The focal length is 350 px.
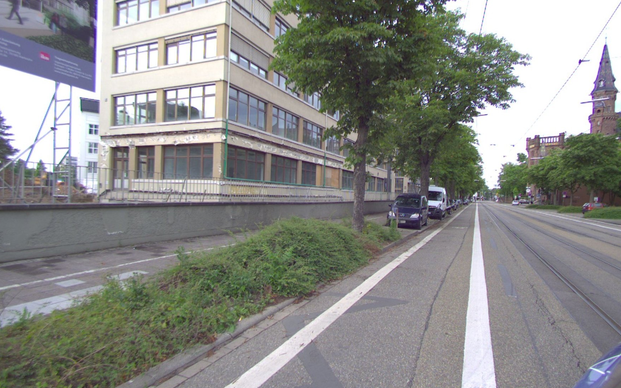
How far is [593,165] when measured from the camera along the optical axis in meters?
43.2

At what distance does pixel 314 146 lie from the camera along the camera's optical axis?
1625 inches

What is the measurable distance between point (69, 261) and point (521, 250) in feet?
36.4

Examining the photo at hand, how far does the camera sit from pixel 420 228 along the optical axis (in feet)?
57.0

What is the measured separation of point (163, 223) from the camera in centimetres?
910

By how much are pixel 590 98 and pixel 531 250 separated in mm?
22843

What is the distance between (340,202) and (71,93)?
14.7 m

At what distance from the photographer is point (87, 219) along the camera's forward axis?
7.36 meters

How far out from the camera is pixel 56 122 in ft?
25.9

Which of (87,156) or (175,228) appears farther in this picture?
(87,156)

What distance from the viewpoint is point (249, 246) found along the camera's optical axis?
6.22m

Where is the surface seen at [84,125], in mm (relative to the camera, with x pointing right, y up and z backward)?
(-48791, 14287, -77160)

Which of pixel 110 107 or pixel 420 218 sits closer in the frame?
pixel 420 218

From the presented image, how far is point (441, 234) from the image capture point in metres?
14.6

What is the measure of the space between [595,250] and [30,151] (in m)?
15.3

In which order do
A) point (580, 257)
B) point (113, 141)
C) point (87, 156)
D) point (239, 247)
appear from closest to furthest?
point (239, 247) → point (580, 257) → point (113, 141) → point (87, 156)

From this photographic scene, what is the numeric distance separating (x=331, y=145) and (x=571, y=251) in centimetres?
3430

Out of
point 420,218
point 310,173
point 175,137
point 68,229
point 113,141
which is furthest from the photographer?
point 310,173

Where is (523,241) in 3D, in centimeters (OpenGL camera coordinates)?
(756, -161, -1236)

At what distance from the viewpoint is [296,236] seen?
6.62 m

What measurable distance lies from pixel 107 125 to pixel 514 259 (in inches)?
1233

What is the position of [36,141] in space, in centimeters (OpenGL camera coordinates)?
(-576, 106, -752)

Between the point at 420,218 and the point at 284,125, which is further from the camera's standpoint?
the point at 284,125
